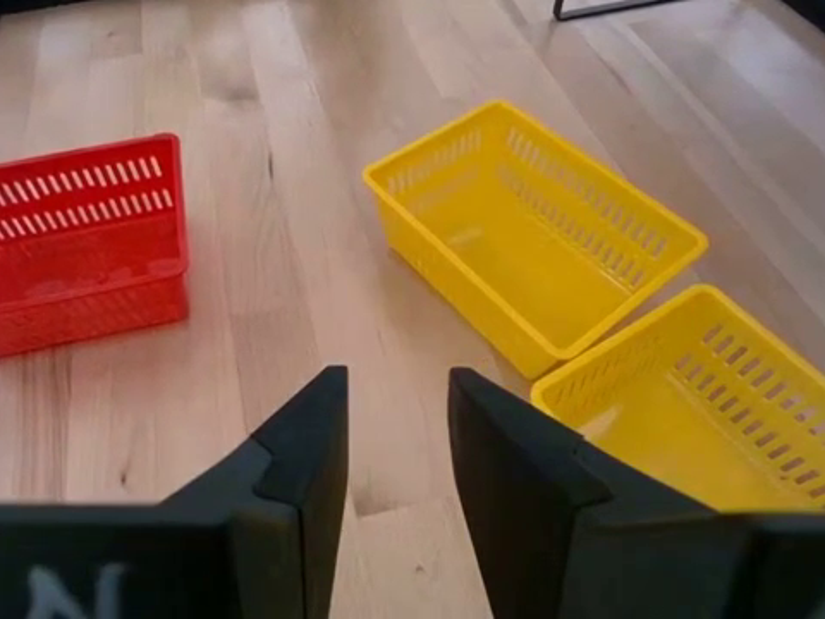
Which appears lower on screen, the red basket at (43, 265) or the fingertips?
The fingertips.
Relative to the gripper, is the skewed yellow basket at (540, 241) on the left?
No.
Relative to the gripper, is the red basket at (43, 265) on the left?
Yes.
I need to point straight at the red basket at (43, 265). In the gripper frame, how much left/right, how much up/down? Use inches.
8.2 in to the left; 1.8 in down.
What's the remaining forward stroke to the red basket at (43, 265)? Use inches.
10.0 in.
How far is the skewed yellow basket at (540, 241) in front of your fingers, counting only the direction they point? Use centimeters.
25.2 cm.
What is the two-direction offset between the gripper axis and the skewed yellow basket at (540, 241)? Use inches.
4.4 in to the right; 1.1 in down.
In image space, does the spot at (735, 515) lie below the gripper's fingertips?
Yes.
